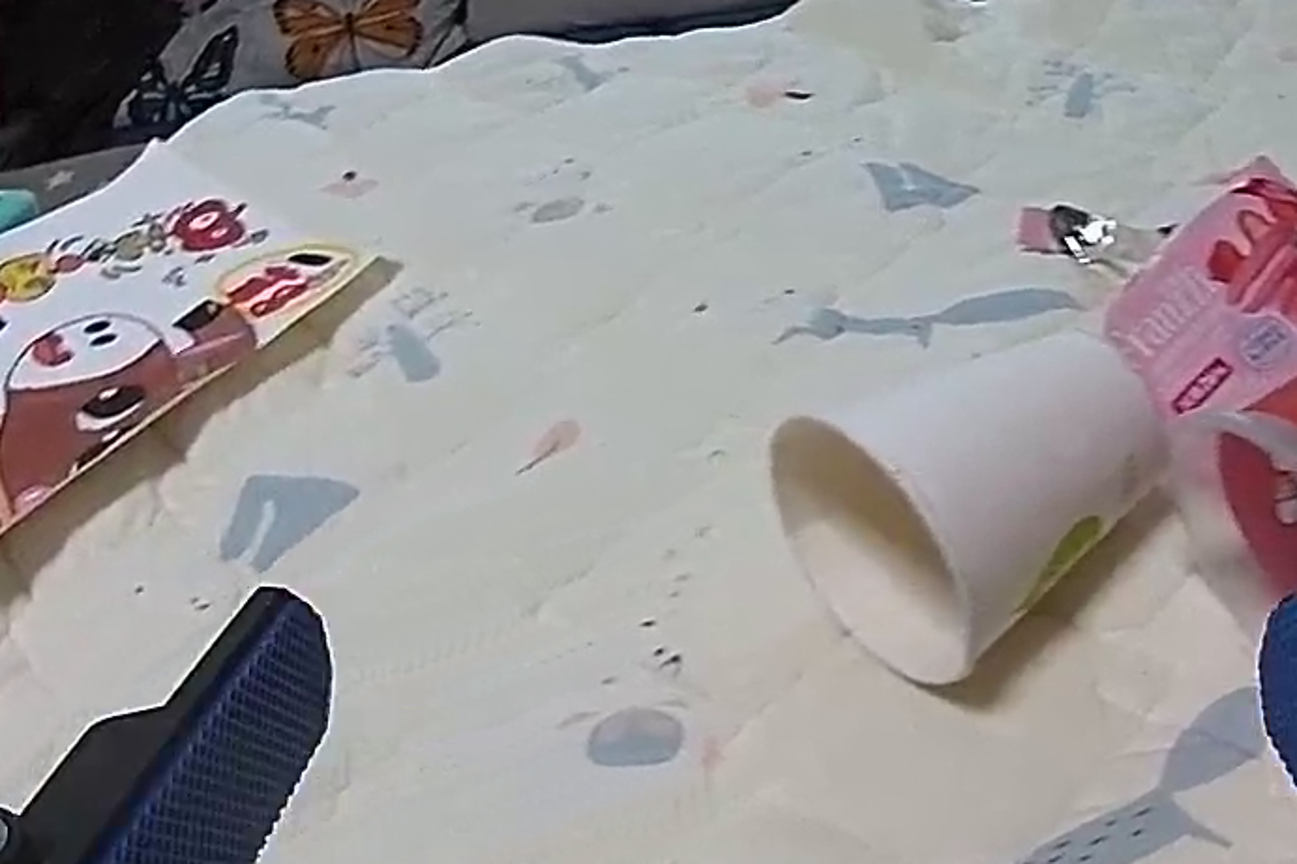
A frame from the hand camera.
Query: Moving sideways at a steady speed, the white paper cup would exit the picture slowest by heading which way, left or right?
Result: left
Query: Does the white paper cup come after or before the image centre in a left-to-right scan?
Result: after
